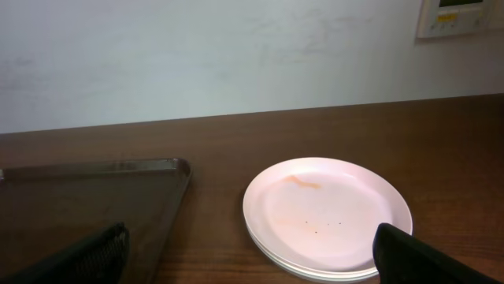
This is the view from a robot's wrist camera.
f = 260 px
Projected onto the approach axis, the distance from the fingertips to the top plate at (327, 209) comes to 18 cm.
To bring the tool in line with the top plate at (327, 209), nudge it right.
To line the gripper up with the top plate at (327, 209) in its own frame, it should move 9 cm to the right and 14 cm down.
